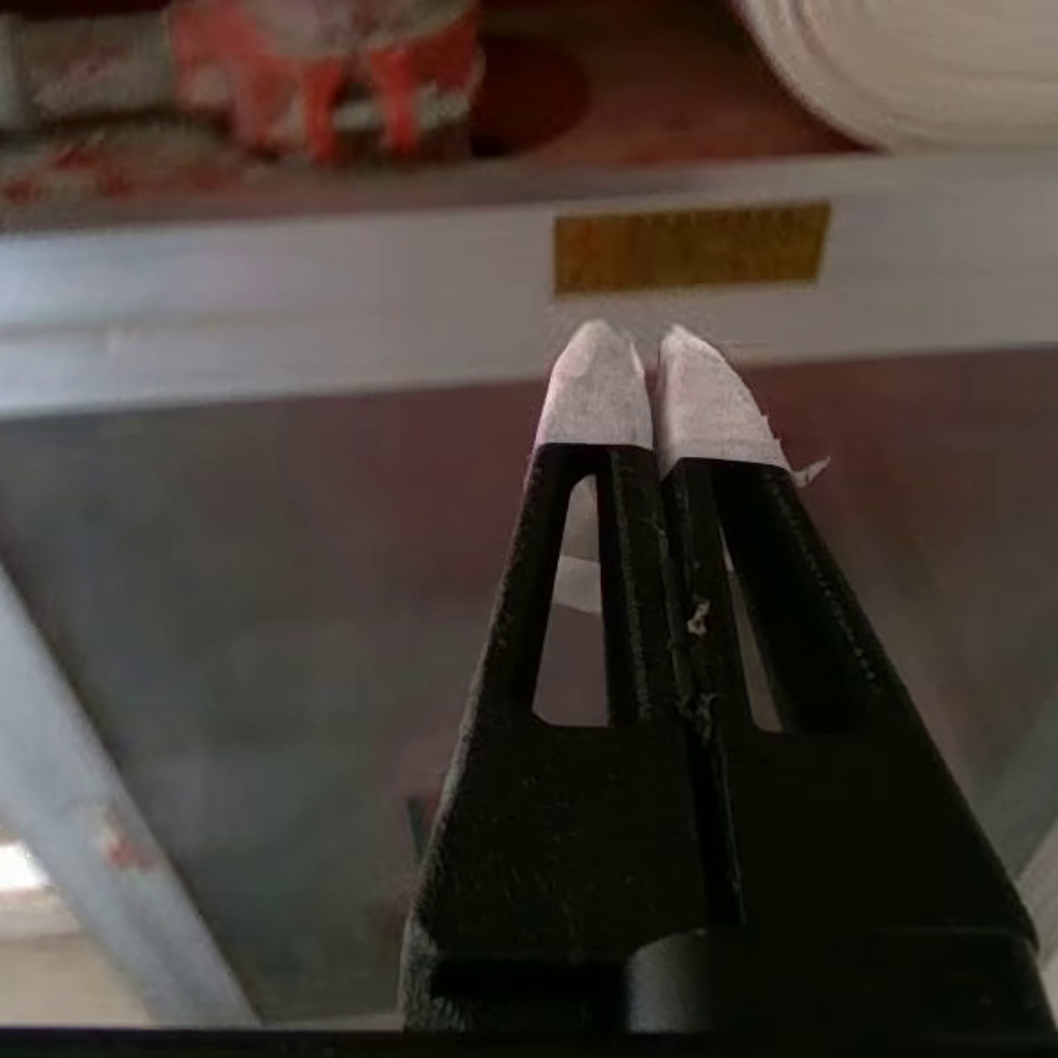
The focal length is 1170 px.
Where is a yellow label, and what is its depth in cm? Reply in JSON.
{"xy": [691, 246], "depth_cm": 38.8}
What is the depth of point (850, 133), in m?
0.396
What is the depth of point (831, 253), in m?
0.394
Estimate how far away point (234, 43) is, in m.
0.395
